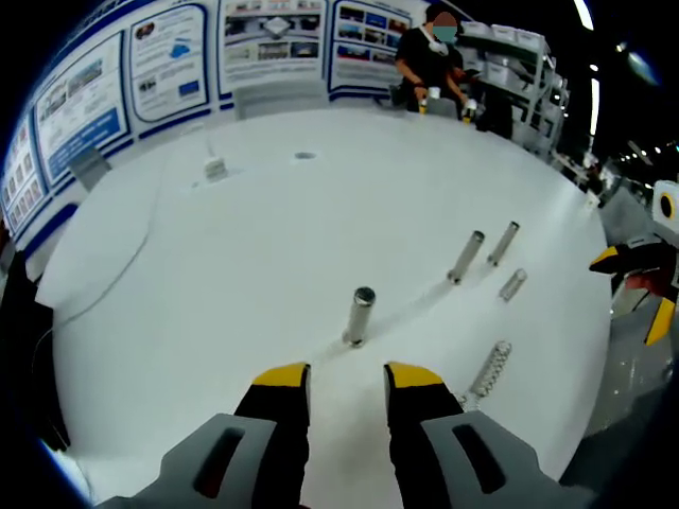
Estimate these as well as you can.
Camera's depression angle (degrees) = 45
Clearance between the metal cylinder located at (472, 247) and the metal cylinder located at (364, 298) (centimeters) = 11
